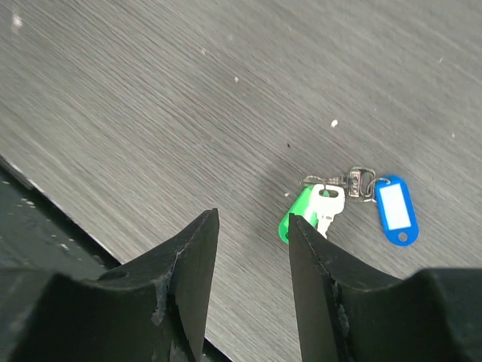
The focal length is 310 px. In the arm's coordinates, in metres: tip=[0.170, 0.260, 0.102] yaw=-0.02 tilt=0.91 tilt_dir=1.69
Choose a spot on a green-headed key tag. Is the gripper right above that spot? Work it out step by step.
Green-headed key tag: pixel (299, 207)
Spot straight below the gripper: (273, 211)
Gap right in the image ~ 0.020 m
Gap up in the image ~ 0.003 m
Image right, in the arm's axes = (cos(yaw), sin(yaw)) = (cos(-0.02), sin(-0.02)) = (1.000, -0.020)
Image up, in the arm's axes = (-sin(yaw), cos(yaw)) = (0.020, 1.000)
Move = gap right * image right + gap up * image up = 0.020 * (1.000, -0.020) + 0.003 * (0.020, 1.000) = (0.020, 0.003) m
New position = tip + move = (0.170, 0.260) + (0.020, 0.003) = (0.190, 0.263) m
Distance to move = sqrt(0.020**2 + 0.003**2) = 0.02022 m
Lined up (within 0.02 m)? 0.02022 >= 0.02, so no
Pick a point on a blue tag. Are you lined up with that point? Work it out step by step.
Blue tag: pixel (399, 223)
Spot straight below the gripper: (273, 211)
Gap right in the image ~ 0.086 m
Gap up in the image ~ -0.006 m
Image right, in the arm's axes = (cos(yaw), sin(yaw)) = (cos(-0.02), sin(-0.02)) = (1.000, -0.020)
Image up, in the arm's axes = (-sin(yaw), cos(yaw)) = (0.020, 1.000)
Move = gap right * image right + gap up * image up = 0.086 * (1.000, -0.020) + (-0.006) * (0.020, 1.000) = (0.086, -0.008) m
New position = tip + move = (0.170, 0.260) + (0.086, -0.008) = (0.256, 0.252) m
Distance to move = sqrt(0.086**2 + (-0.008)**2) = 0.086 m
Lined up (within 0.02 m)? 0.086 >= 0.02, so no
